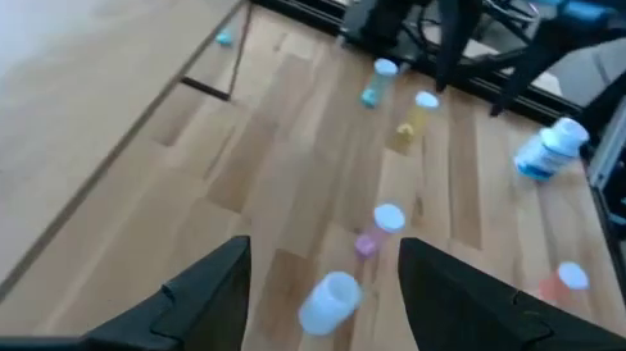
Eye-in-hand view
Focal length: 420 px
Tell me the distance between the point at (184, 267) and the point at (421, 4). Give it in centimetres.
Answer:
Around 49.6 cm.
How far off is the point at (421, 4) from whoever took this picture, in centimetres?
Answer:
Depth: 61.1 cm.
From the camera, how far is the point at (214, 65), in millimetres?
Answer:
About 524 mm from the camera.
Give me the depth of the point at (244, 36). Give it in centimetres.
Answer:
57.9 cm, roughly.
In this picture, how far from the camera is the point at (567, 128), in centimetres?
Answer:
Somewhere near 53.6 cm.
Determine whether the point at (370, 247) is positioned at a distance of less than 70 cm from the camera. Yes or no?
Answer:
yes
